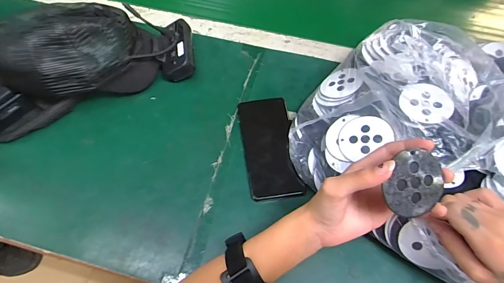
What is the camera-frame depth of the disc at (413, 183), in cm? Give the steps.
Opposite edges: (413, 148), (413, 217)
True size parallel to the image plane ~ 6.2 cm
Size in the image = 217 - 148 = 69 px
Focal length ~ 310 px
Depth = focal length * true size / size in the image = 310 * 6.2 / 69 = 27.9 cm
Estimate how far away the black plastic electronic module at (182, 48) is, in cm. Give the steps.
Opposite edges: (175, 20), (178, 81)
True size parallel to the image plane ~ 10.0 cm
Size in the image = sqrt((178 - 175)**2 + (81 - 20)**2) = 61 px
Depth = focal length * true size / size in the image = 310 * 10.0 / 61 = 50.8 cm
